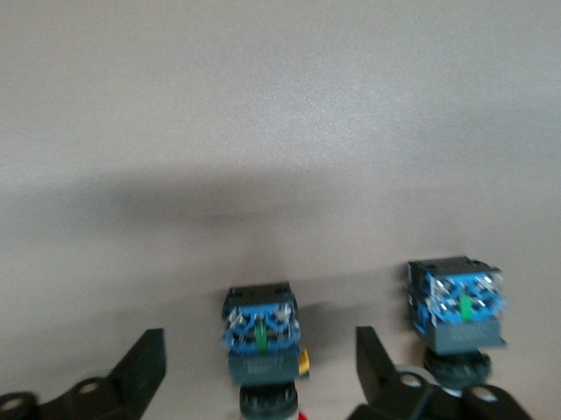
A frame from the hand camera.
**Question:** How much distance separates the camera from the spot at pixel [262, 346]? (in inches)
**Answer:** 6.2 inches.

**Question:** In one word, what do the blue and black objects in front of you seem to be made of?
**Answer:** Plastic

**Question:** How long would a straight line from the point at [270, 122] to the point at [337, 232] be? (in inches)
**Answer:** 2.5 inches.

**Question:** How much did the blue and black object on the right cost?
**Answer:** Can't tell from the photo.

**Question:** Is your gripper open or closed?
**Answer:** It's open.

